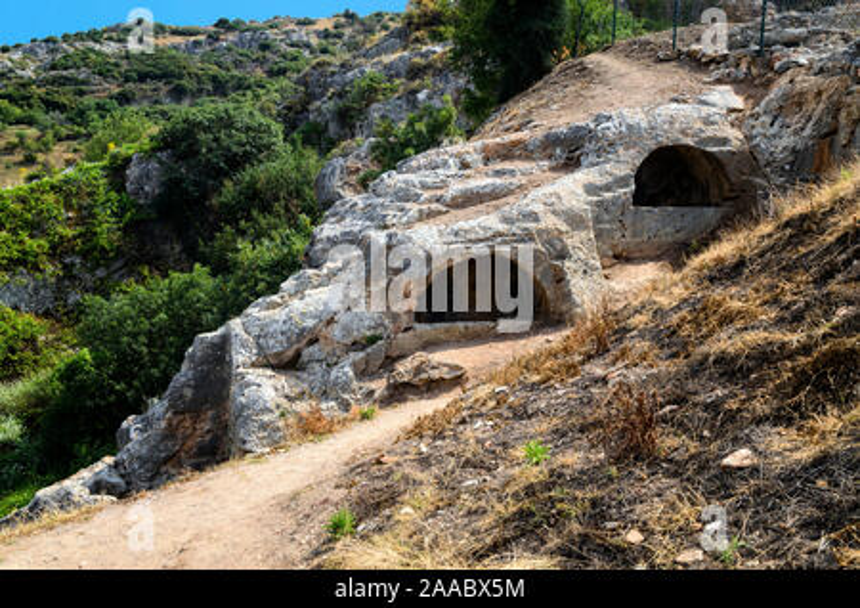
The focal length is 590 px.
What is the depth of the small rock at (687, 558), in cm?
331.8
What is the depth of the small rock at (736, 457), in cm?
389.6
